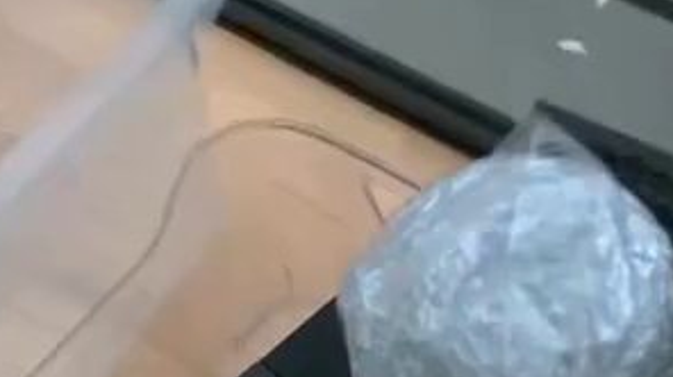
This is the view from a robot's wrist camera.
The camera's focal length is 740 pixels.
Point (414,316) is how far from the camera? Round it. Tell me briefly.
7 cm or so.
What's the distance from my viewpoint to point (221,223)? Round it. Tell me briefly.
It's roughly 34 cm from the lens.
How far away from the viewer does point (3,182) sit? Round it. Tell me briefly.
Around 19 cm.
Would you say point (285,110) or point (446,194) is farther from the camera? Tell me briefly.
Point (285,110), by depth.
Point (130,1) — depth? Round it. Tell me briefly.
27 cm or so.
